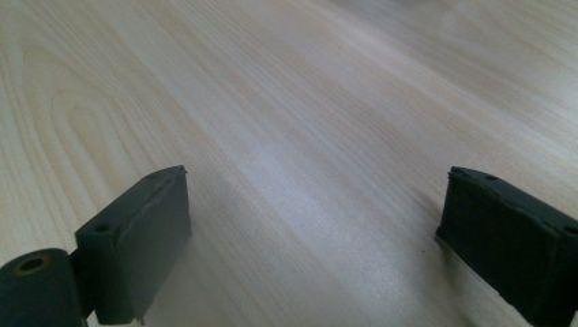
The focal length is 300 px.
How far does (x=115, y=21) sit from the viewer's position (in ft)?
0.635

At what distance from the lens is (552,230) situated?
63 mm

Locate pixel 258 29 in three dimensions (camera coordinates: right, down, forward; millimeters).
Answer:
(-19, -85, 188)

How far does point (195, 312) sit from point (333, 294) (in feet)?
0.173

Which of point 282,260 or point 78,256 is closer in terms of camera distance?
point 78,256

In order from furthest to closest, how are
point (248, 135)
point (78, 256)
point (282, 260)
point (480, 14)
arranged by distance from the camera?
point (480, 14) → point (248, 135) → point (282, 260) → point (78, 256)

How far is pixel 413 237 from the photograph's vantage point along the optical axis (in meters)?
0.124

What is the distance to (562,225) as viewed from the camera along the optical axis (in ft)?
0.210

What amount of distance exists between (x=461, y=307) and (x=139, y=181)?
0.122m

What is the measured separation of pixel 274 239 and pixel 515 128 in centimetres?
13.4

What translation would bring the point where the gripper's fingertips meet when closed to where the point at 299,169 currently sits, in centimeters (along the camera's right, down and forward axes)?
(-0.4, -0.4, 2.7)

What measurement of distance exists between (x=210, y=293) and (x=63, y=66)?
0.529ft

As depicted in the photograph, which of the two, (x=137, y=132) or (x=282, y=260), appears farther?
(x=137, y=132)

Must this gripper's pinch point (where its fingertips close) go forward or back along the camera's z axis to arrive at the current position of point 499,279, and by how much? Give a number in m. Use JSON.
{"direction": "back", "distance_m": 0.035}

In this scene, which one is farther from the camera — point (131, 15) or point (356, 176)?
point (131, 15)

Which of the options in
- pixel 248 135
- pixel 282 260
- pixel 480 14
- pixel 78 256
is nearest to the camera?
pixel 78 256

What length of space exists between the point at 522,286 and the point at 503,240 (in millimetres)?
11

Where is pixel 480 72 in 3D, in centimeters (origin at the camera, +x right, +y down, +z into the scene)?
(11.0, -5.2, 16.8)

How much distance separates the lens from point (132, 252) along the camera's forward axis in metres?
0.066

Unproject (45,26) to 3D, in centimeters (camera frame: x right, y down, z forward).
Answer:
(-15.8, -8.9, 19.1)

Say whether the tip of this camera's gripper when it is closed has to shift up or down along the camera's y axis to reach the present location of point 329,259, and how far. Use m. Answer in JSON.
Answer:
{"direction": "down", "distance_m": 0.033}

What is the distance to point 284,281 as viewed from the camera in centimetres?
11.7

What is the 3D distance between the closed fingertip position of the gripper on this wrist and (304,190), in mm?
23

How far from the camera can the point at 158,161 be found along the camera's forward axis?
14.3 cm

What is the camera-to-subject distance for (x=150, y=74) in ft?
0.558

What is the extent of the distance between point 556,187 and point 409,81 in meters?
0.085

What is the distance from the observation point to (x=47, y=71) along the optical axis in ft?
0.566
